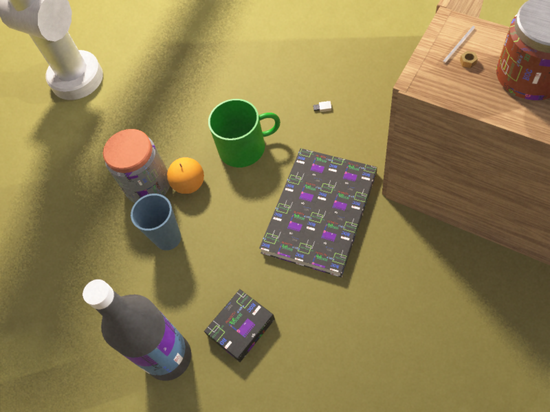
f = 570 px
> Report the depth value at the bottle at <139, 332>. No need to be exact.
Roughly 726 mm.
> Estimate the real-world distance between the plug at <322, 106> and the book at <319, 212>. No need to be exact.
Roughly 237 mm.
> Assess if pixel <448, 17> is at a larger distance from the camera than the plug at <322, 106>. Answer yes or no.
No.
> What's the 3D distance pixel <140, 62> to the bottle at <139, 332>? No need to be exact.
Roughly 697 mm.
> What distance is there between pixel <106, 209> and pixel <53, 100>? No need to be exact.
Roughly 309 mm.
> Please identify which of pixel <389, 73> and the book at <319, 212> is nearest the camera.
The book at <319, 212>.
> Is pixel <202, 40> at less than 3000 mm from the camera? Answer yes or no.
Yes.
